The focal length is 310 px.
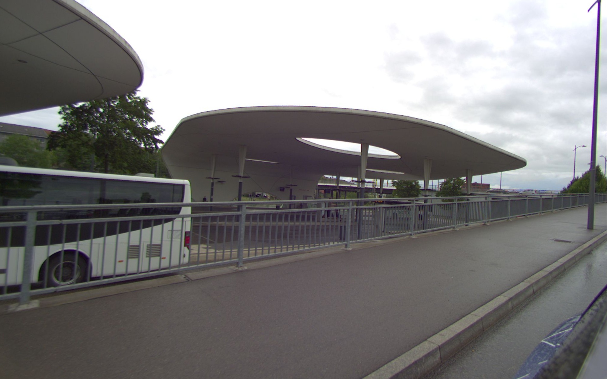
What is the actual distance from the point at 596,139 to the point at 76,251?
17090 mm

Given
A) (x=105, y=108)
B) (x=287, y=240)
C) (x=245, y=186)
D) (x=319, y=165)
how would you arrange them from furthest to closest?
(x=245, y=186) > (x=319, y=165) > (x=105, y=108) > (x=287, y=240)

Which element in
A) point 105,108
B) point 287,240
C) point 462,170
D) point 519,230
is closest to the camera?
point 519,230

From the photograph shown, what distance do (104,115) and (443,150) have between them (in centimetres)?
2472

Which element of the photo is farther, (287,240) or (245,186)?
(245,186)

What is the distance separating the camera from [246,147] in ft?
92.4

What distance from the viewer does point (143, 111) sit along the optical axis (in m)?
21.4

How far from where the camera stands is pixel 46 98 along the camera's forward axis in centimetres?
1692

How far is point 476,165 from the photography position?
3259cm

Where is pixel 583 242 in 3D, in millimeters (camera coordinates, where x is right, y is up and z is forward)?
(7249, -1382, 8012)

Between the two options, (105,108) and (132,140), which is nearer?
(105,108)

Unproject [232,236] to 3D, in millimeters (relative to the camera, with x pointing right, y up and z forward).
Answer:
(-4251, -3103, 19937)

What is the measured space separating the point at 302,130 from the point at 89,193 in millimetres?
13833

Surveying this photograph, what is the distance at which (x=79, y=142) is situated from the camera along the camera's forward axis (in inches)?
791

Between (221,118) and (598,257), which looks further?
(221,118)

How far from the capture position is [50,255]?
8.63 m

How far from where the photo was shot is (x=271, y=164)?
50.0 meters

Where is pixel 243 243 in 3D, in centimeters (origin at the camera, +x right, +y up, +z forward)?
(-303, -297, 1695)

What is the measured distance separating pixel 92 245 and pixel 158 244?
1.71 meters

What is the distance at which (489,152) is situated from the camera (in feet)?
87.6

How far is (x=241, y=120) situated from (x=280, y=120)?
2739 mm

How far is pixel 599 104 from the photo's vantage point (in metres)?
11.0

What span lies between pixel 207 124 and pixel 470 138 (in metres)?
18.8
